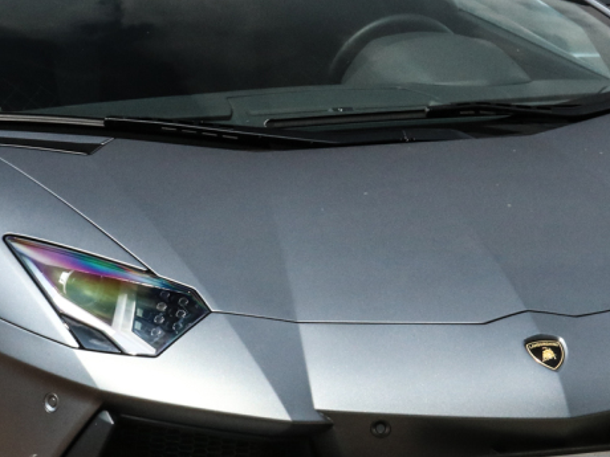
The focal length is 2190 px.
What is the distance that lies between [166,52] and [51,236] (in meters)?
0.80

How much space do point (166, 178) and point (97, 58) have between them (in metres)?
0.54

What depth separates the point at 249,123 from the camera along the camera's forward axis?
185 inches

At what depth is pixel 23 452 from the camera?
4144 mm

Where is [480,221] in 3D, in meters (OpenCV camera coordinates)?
(0.35, -0.01, 4.37)

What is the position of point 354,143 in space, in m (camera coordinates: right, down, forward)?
(0.11, -0.18, 4.64)

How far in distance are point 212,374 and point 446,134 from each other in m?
0.99

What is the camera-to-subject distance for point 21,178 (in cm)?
442

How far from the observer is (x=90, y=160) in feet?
14.7

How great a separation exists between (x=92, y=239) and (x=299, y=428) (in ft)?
1.91

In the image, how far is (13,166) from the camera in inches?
176

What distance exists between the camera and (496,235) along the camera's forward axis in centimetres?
433

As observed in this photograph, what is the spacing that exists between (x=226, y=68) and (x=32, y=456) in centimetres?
115

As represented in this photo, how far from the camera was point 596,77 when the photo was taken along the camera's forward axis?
5.11 metres

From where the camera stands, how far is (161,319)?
13.5 feet

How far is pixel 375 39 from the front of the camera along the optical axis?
507cm

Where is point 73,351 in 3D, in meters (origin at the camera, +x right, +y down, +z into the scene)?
(-0.43, 0.23, 4.05)

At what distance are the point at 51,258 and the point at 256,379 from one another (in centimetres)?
50
